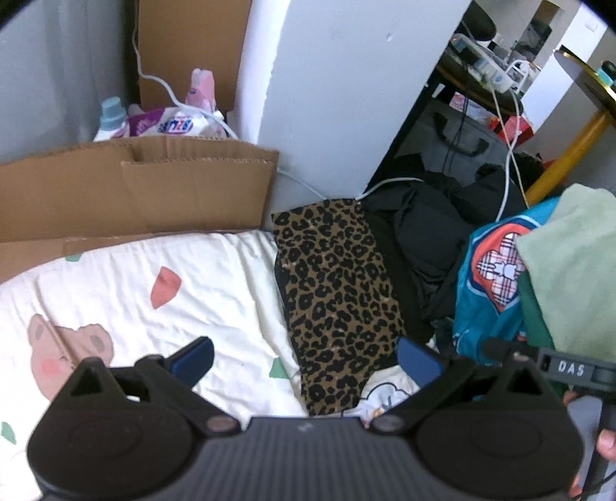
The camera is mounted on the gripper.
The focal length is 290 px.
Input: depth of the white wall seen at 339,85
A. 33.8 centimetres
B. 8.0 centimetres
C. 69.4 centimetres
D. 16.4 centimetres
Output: A
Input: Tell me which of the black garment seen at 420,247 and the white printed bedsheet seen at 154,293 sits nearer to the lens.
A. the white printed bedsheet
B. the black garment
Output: A
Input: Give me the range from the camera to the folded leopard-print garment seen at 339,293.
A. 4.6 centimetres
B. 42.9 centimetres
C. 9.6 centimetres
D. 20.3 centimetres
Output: B
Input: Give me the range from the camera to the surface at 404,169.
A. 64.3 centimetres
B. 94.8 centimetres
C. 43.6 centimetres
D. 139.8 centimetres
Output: A
